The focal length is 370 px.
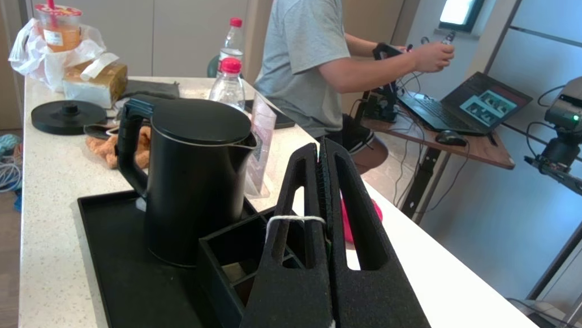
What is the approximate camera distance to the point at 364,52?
1.419 metres

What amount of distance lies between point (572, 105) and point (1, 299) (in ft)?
6.104

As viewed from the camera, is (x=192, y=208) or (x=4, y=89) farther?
(x=4, y=89)

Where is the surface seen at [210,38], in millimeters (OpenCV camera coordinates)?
(-475, -737, 2142)

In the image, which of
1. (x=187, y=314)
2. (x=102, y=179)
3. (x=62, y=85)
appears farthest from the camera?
(x=62, y=85)

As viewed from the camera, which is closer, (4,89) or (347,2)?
(4,89)

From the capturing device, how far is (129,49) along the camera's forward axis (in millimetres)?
1942

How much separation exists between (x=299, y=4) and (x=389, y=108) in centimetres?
45.4

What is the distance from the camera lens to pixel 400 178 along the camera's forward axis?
1732 mm

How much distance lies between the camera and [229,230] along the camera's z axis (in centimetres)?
45.7

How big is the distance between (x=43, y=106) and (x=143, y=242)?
0.461 metres

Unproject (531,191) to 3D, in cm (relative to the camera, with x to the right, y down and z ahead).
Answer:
(94.7, 10.7, 141.4)

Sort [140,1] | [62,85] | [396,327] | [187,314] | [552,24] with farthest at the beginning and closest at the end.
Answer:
[140,1] > [552,24] > [62,85] > [187,314] > [396,327]

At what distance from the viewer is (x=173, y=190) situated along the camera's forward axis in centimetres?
42.9

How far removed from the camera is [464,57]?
3.330 meters

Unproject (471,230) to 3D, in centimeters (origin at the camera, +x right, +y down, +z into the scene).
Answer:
(82.2, 30.0, 164.2)

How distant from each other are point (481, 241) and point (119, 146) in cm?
158.3

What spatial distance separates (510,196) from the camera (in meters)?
1.482

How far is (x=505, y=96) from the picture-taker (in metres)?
1.309

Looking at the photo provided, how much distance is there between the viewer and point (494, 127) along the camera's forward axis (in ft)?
4.087

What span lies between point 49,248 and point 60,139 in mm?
322

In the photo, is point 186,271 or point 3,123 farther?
point 3,123

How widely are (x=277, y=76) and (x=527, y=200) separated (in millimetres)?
1099
